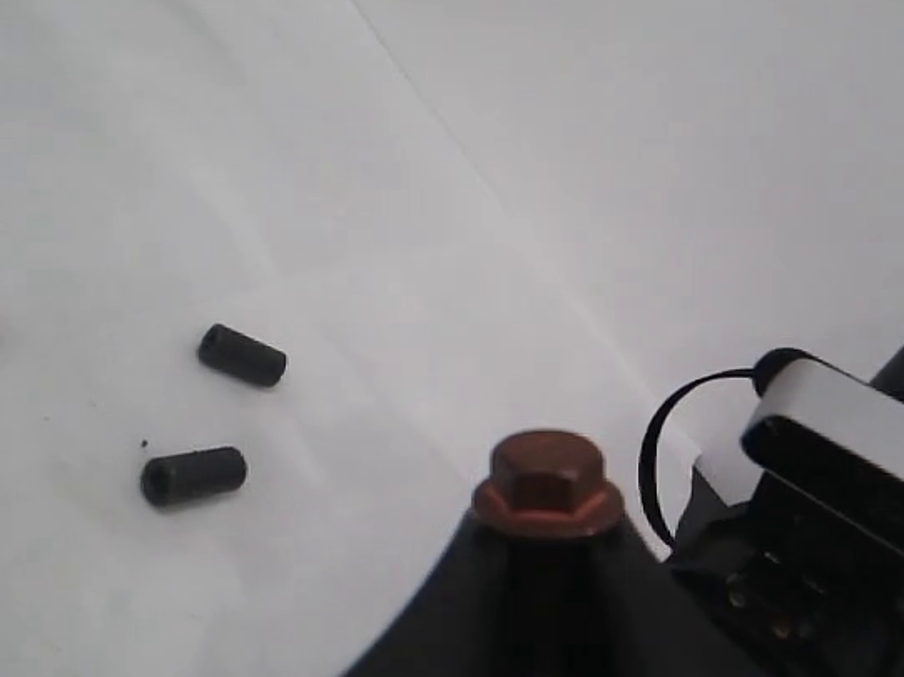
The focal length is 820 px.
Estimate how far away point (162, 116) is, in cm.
44.3
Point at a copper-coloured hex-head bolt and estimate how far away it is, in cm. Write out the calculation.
Pixel: (547, 488)
Edges: (482, 484), (610, 484)
Size in the image = 610 - 482 = 128 px
Physical size ≈ 1.7 cm
Distance from the camera = focal length × physical size / size in the image = 820 × 1.7 / 128 = 10.9 cm
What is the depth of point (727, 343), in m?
0.722
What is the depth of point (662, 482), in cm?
65.3
